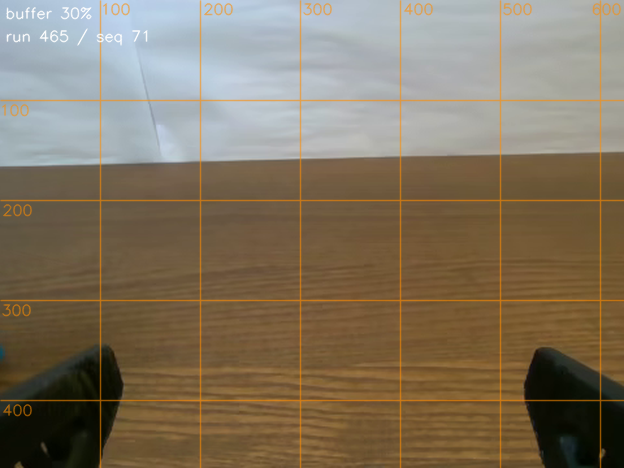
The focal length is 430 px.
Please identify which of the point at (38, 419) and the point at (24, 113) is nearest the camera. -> point at (38, 419)
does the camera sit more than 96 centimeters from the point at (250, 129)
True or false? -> False
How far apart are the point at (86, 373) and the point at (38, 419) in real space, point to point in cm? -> 1.4
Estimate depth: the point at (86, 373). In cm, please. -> 8.8
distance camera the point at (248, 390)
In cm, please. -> 29.5
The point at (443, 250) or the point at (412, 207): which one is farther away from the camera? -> point at (412, 207)
